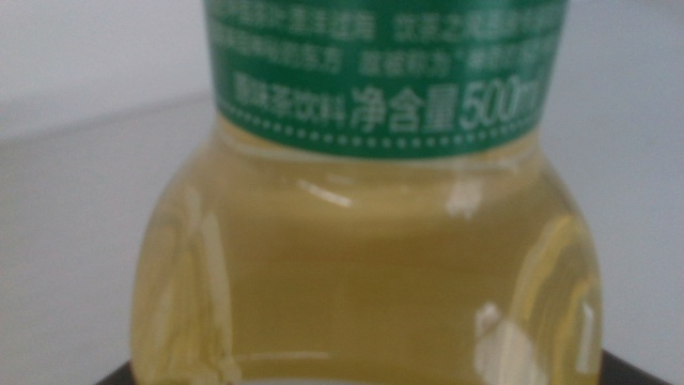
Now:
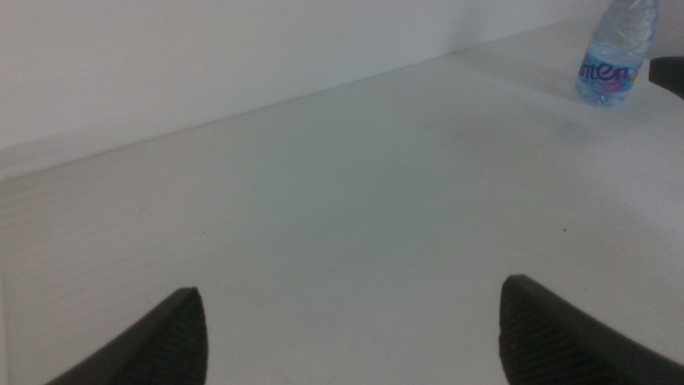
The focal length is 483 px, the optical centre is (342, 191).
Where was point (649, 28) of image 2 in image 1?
out of view
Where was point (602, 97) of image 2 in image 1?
out of view
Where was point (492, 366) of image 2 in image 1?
out of view
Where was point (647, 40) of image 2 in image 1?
out of view
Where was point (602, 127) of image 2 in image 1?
out of view
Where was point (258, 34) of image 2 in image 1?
out of view
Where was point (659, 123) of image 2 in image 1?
out of view
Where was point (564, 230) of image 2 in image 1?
out of view
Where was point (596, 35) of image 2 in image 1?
out of view
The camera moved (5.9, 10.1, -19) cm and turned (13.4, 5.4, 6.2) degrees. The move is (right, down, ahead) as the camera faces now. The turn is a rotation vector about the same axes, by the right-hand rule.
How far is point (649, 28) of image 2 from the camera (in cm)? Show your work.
In image 1: out of view, so can't triangulate
Depth by eye ~ 54.6 cm
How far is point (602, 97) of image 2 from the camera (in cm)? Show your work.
In image 1: out of view, so can't triangulate
Depth by eye ~ 60.4 cm
